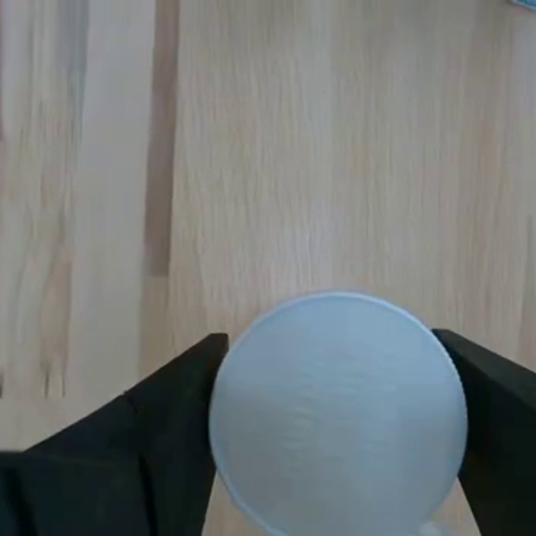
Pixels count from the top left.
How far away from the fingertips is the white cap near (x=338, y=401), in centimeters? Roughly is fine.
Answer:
3
